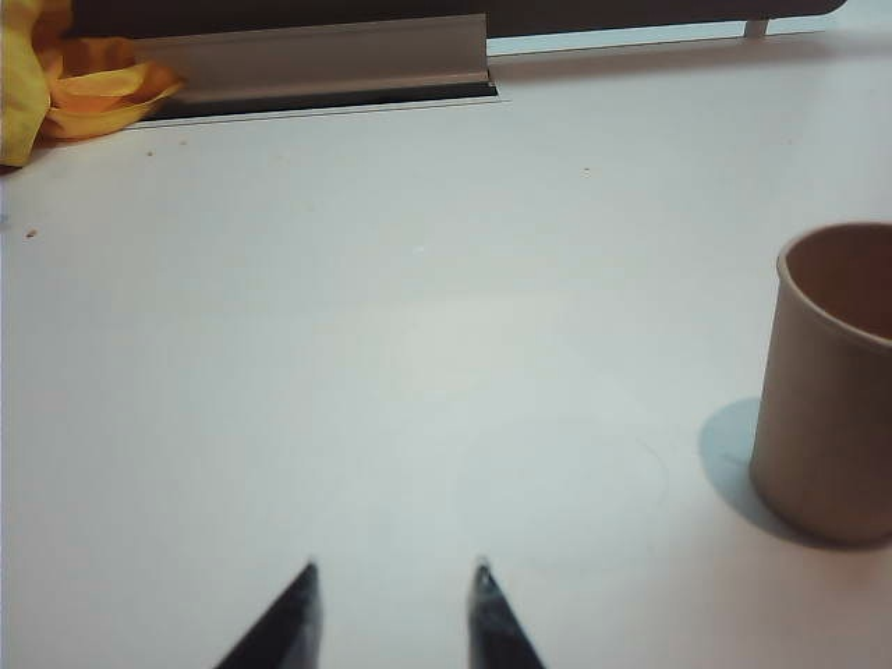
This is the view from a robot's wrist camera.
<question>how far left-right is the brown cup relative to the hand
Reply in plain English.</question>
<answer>About 11.8 cm to the right, I think.</answer>
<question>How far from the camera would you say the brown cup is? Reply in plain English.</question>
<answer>Somewhere near 18.8 cm.</answer>
